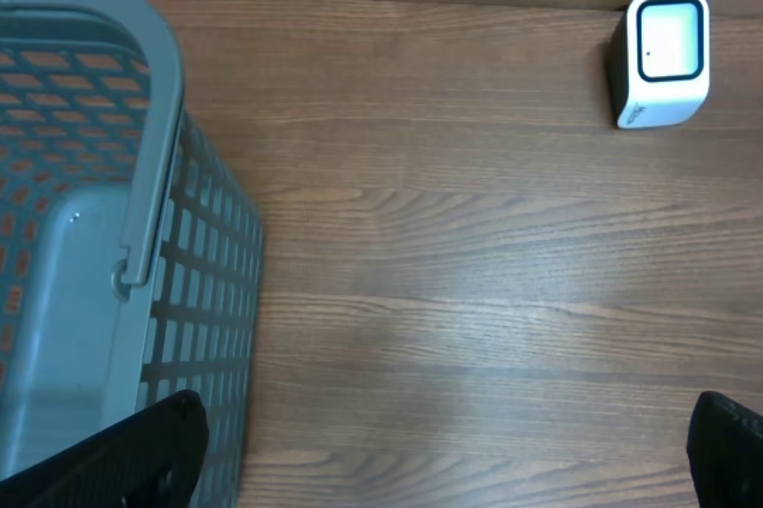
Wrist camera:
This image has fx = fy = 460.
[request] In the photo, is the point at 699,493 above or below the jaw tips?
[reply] Below.
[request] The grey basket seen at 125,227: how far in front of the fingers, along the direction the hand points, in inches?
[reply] About 5.3 inches.
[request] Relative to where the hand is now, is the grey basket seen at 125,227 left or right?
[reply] Left.
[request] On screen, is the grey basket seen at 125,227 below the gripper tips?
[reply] No.
